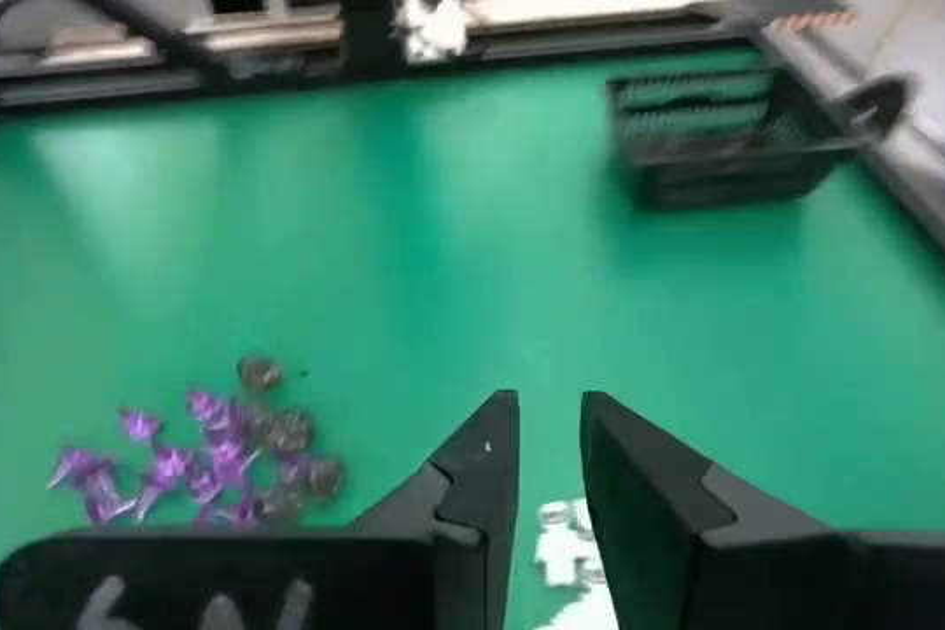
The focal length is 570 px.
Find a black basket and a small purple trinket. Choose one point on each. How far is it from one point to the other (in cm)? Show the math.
Black basket: at (751, 125), depth ≈ 46.8 cm
Small purple trinket: at (140, 422), depth ≈ 30.5 cm
Difference in the image plane ≈ 45.6 cm
Depth difference = 46.8 − 30.5 = 16.3 cm
Distance = √(difference in the image plane² + depth difference²) = √(45.6² + 16.3²) = 48.4 cm
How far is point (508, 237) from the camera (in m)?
0.391
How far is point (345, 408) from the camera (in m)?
0.309
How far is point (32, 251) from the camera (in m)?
0.397
